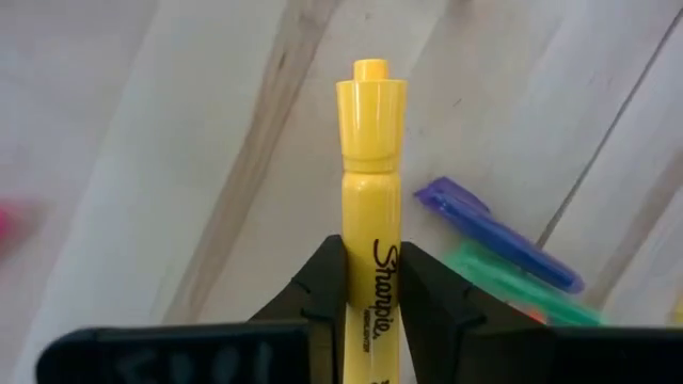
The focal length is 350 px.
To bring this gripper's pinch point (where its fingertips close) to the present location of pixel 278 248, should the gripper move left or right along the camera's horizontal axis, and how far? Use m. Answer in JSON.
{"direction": "left", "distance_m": 0.035}

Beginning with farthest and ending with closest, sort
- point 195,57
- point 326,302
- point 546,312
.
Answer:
1. point 546,312
2. point 195,57
3. point 326,302

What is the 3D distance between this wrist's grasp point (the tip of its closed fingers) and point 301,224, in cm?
3.4

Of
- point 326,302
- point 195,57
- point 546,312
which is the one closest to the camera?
point 326,302

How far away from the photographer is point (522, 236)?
0.14 metres

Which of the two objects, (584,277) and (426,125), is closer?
(426,125)

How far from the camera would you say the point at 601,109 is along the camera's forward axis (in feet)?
0.45

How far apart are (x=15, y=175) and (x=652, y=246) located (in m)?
0.25

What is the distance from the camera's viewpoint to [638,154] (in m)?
0.14

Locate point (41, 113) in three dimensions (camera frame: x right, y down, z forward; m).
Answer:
(-0.100, -0.027, 0.113)

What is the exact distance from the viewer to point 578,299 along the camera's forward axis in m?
0.15

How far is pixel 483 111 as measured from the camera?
13.2 centimetres

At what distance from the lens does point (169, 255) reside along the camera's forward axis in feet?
0.41

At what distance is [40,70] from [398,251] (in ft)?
0.42

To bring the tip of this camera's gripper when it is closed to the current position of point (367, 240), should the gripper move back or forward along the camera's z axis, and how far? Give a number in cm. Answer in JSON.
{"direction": "back", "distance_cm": 2.2}

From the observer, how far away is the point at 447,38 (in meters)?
0.13

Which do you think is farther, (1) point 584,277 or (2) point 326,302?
(1) point 584,277

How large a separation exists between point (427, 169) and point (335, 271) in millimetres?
68

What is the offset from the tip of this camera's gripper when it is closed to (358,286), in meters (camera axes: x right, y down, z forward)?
(-0.007, 0.004, -0.020)

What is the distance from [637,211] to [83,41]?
0.22 m

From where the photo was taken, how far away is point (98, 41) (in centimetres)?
11.1

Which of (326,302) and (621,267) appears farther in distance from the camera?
(621,267)

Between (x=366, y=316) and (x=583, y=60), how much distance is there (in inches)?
5.07

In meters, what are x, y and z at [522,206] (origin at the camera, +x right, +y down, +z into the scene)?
(0.073, 0.004, 0.140)

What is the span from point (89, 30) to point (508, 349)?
144mm

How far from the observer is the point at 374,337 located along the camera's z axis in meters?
0.09

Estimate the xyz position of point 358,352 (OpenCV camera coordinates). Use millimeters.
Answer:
(4, 41, 91)
